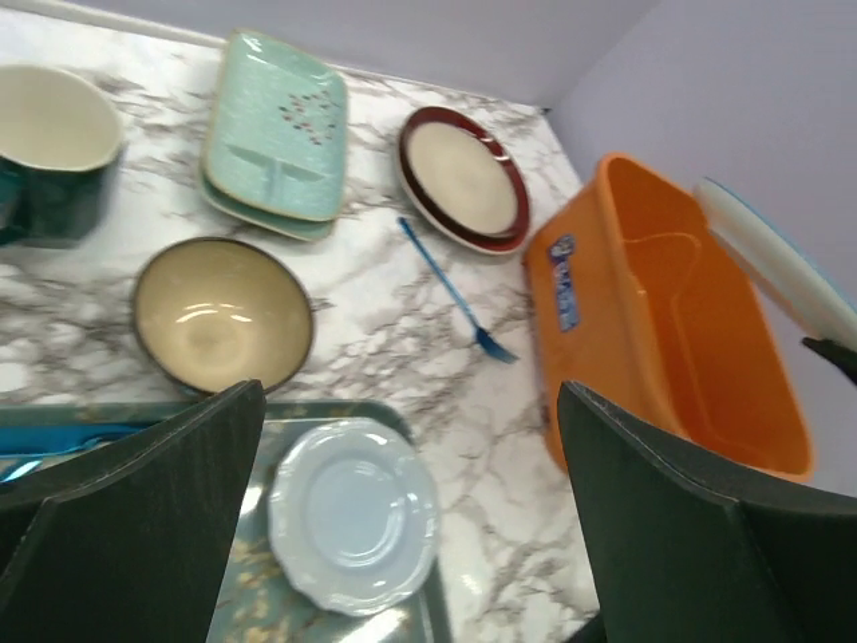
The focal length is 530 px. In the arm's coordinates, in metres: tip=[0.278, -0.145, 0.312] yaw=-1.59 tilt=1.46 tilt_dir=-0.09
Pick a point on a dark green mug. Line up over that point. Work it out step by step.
Dark green mug: pixel (60, 126)
Going straight down, the gripper lands at: (199, 549)
Offset right in the picture: about -0.155 m
Offset up in the picture: about 0.217 m
Picture right, in the arm's axes = (cos(yaw), sin(yaw)) = (cos(-1.59), sin(-1.59)) = (-0.019, -1.000)
Picture up, in the arm's axes = (-sin(yaw), cos(yaw)) = (1.000, -0.019)
Move = offset right * picture right + offset up * picture up = -0.155 * (-0.019, -1.000) + 0.217 * (1.000, -0.019) = (0.220, 0.151) m
New position = tip + move = (0.278, -0.145) + (0.220, 0.151) = (0.498, 0.006) m
Distance to move = sqrt(0.220^2 + 0.151^2) = 0.267 m
Lined up already (within 0.02 m)? 0.267 >= 0.02, so no
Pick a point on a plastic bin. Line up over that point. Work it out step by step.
Plastic bin: pixel (608, 280)
Going straight down, the gripper lands at: (199, 549)
Offset right in the picture: about 0.313 m
Offset up in the picture: about 0.265 m
Picture right, in the arm's axes = (cos(yaw), sin(yaw)) = (cos(-1.59), sin(-1.59)) = (-0.019, -1.000)
Picture up, in the arm's axes = (-sin(yaw), cos(yaw)) = (1.000, -0.019)
Move = offset right * picture right + offset up * picture up = 0.313 * (-0.019, -1.000) + 0.265 * (1.000, -0.019) = (0.259, -0.318) m
New position = tip + move = (0.278, -0.145) + (0.259, -0.318) = (0.537, -0.463) m
Distance to move = sqrt(0.259^2 + (-0.318)^2) = 0.410 m
Lined up already (within 0.02 m)? 0.410 >= 0.02, so no
